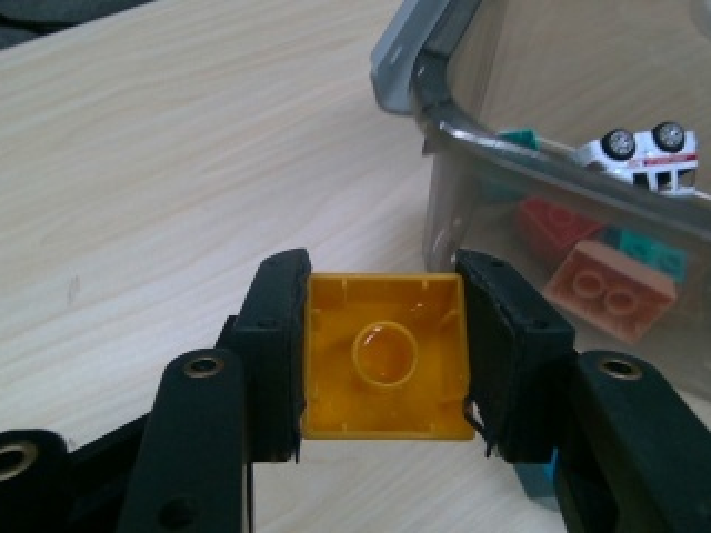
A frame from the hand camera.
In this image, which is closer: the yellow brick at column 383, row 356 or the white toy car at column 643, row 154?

the yellow brick

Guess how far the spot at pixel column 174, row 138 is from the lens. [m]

0.306 m

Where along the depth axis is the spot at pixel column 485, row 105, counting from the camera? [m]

0.296 m

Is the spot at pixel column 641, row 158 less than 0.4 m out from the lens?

yes

